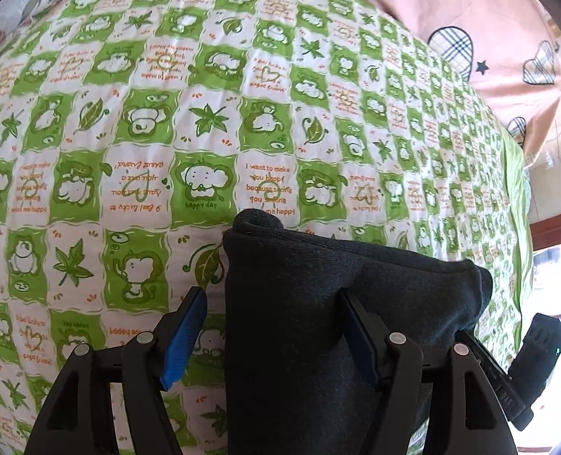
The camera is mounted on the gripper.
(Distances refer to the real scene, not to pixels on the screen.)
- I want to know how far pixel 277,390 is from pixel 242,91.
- Pixel 242,91 lies at a distance from pixel 277,390 of about 190 mm.
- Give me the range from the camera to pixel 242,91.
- The range from the camera to pixel 242,91 is 151 mm.
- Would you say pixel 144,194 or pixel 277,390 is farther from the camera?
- Of pixel 144,194 and pixel 277,390, the one sitting further away is pixel 144,194.
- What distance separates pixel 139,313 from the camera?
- In camera coordinates, pixel 139,313 has a depth of 107 mm.
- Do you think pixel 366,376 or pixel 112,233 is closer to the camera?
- Weighing pixel 366,376 against pixel 112,233 for camera distance, the nearer is pixel 366,376.
